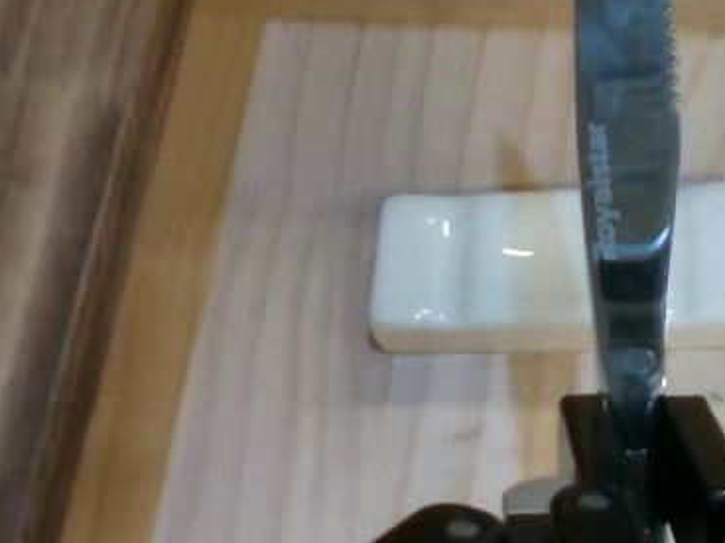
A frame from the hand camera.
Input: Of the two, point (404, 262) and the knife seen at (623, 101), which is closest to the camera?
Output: Looks like the knife seen at (623, 101).
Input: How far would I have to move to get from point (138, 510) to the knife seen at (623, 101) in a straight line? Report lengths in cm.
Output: Estimated: 22.8 cm.
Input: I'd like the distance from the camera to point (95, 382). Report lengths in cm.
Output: Looks like 25.3 cm.
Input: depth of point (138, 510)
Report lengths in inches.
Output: 13.5 in, roughly.
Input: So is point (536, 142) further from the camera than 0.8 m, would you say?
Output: no
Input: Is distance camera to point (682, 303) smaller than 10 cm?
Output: no
